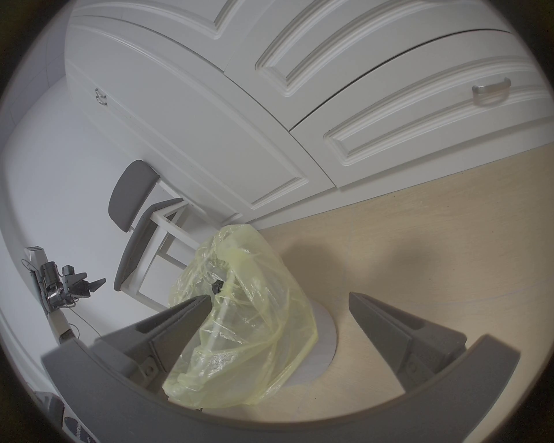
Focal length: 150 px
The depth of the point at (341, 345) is 208 mm.
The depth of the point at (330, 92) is 192 mm.
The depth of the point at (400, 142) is 207 mm.
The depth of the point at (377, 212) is 322 mm.
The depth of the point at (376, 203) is 335 mm.
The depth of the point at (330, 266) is 341 mm.
